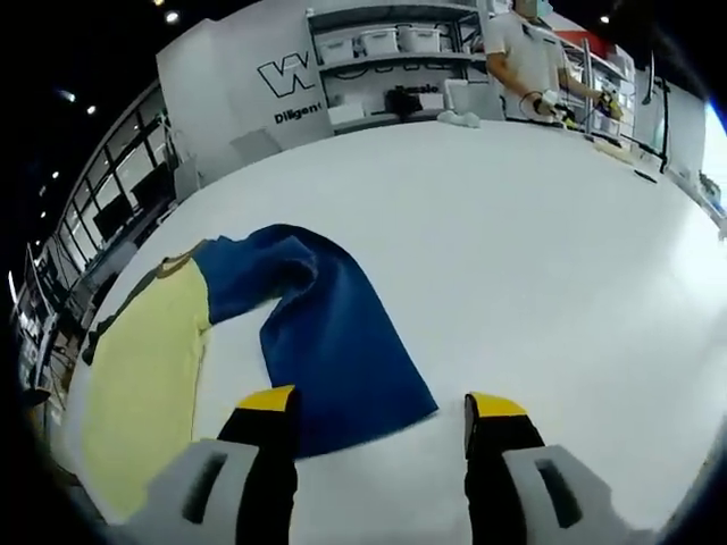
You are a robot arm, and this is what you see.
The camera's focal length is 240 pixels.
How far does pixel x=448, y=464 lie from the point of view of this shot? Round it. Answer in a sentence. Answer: The camera is 0.09 metres from pixel x=448, y=464.
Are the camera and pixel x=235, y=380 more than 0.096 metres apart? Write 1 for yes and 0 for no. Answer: 1
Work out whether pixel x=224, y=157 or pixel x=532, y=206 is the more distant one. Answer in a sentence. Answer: Pixel x=224, y=157 is the more distant one.
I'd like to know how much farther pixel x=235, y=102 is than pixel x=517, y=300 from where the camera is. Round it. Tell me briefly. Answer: Approximately 1.41 metres.
